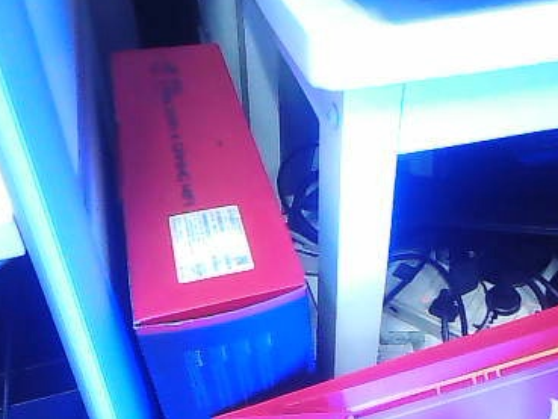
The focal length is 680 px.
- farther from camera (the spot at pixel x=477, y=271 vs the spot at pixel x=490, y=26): the spot at pixel x=477, y=271
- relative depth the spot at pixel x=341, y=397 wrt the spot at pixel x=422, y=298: -0.33 meters
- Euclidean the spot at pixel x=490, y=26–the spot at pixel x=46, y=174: 0.22 meters
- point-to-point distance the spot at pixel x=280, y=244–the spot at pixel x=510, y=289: 0.39 meters
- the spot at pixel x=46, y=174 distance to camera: 0.31 meters
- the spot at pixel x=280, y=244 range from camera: 0.46 meters
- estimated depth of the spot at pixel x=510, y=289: 0.76 meters
